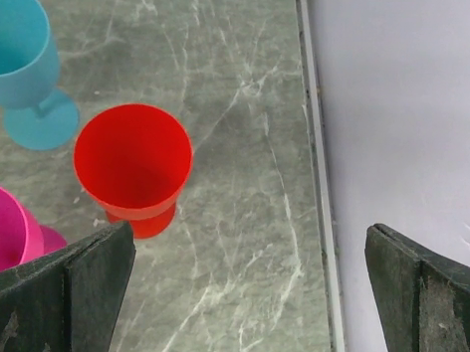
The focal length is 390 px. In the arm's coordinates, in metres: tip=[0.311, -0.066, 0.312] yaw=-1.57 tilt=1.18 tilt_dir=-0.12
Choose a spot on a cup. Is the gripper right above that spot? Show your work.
Cup: at (133, 149)
Going straight down, the gripper lands at: (185, 269)
Gap right in the image ≈ -0.060 m
Gap up in the image ≈ 0.097 m
Image right, in the arm's axes = (cos(yaw), sin(yaw)) = (cos(-1.57), sin(-1.57)) = (0.001, -1.000)
Image up, in the arm's axes = (-sin(yaw), cos(yaw)) = (1.000, 0.001)
Move = gap right × image right + gap up × image up = -0.060 × (0.001, -1.000) + 0.097 × (1.000, 0.001) = (0.097, 0.060) m
New position = tip + move = (0.311, -0.066) + (0.097, 0.060) = (0.408, -0.006) m
Distance to move = √(0.097² + 0.060²) = 0.114 m
Lined up (within 0.02 m)? 0.114 ≥ 0.02, so no
